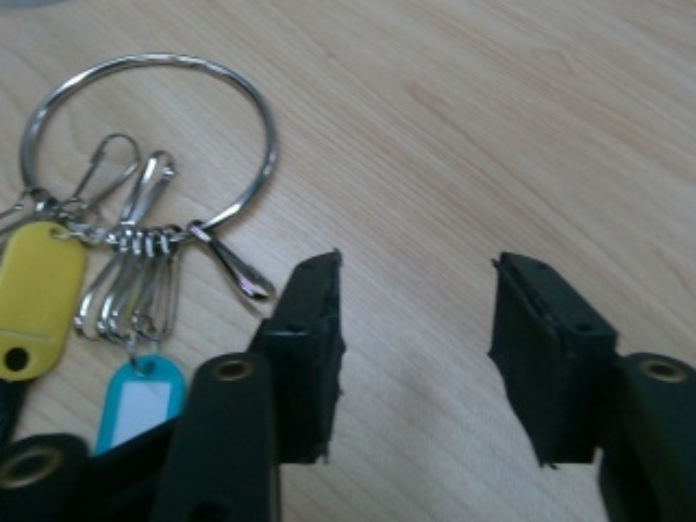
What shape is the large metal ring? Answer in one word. Round
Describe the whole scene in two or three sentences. A large silver metal ring lies on a light wood-grain surface, with several small metal clips attached to it. A yellow tag and a blue tag with a pale label are also there, near the clips. The black jaws of a gripper reach in from the bottom of the view, with nothing held between them.
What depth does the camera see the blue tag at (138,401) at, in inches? 5.5 inches
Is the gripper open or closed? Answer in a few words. It is open.
